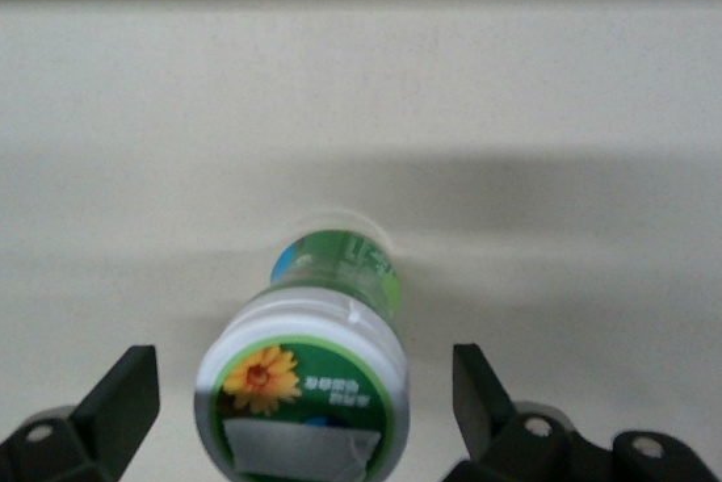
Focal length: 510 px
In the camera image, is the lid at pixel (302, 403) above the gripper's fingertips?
no
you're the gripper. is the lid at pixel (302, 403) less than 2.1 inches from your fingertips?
yes
